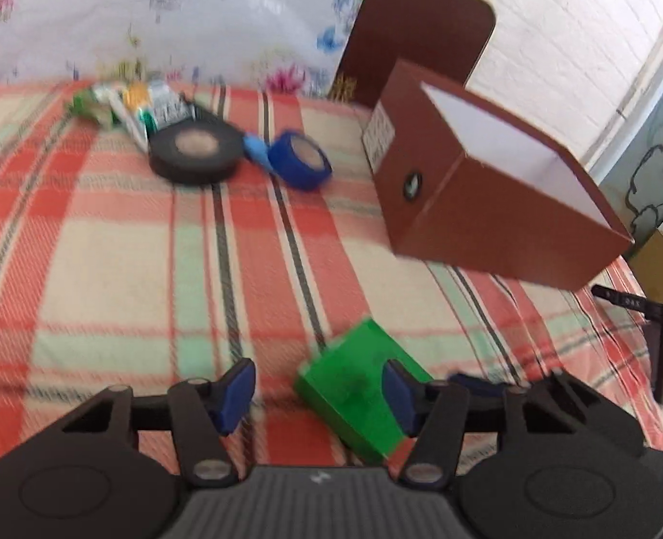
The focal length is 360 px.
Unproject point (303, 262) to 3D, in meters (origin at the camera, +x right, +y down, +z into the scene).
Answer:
(-0.018, -0.005, 0.235)

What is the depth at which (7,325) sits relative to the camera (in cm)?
13.0

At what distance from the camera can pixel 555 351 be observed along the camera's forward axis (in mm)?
280

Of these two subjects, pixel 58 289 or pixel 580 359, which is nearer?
pixel 58 289

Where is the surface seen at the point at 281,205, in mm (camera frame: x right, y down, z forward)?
(-37, -48, 264)

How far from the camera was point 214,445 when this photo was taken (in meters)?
0.07

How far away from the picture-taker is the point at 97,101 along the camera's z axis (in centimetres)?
24.4

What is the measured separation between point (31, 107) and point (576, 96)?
2.891 ft

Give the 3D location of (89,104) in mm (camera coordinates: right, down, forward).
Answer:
(-211, -149, 241)

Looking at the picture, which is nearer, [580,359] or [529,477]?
[529,477]

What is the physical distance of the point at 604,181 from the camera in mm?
747

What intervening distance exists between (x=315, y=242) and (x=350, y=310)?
0.06m

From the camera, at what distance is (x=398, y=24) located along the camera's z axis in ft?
1.26

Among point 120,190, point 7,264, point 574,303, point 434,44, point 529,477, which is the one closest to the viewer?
point 529,477

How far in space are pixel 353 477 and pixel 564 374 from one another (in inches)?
7.20

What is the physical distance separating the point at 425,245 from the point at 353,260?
6.2 cm

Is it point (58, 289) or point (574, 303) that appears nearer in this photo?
point (58, 289)

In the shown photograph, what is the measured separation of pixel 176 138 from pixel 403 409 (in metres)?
0.25

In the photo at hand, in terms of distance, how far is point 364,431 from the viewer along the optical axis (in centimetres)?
15.3

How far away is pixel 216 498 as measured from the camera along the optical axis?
0.166ft

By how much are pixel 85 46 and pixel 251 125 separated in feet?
0.80

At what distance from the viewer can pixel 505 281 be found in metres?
0.32

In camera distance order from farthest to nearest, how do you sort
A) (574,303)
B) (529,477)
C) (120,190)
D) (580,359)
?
1. (574,303)
2. (580,359)
3. (120,190)
4. (529,477)
